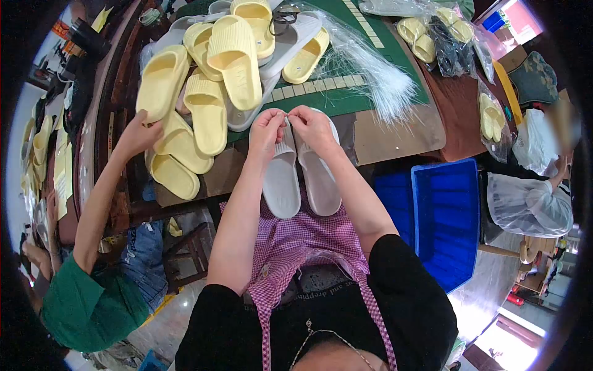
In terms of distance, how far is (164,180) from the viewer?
0.462 metres

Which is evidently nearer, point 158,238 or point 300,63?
point 300,63

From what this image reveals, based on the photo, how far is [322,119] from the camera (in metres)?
0.359

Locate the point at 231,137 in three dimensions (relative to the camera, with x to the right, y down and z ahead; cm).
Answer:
(-17.6, -12.8, 48.1)

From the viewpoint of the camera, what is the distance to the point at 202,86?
37.3 centimetres

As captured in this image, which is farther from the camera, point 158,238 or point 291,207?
point 158,238

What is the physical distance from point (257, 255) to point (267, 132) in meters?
0.306

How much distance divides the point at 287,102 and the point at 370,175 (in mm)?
723

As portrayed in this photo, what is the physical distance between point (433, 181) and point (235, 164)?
3.361 ft

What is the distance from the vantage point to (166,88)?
29.0 centimetres

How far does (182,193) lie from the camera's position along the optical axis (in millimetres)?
467

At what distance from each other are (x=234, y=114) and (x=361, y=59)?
0.413m

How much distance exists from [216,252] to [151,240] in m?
0.426

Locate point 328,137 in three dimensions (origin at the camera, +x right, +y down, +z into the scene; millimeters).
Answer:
(63, -92, 360)

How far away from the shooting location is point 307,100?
0.498m

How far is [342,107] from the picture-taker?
18.90 inches

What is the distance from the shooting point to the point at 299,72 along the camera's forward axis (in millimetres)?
468

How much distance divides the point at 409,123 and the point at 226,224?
55.3 cm

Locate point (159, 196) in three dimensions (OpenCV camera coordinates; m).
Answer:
(-0.426, 0.036, 0.475)

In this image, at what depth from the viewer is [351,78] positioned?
48.3 cm
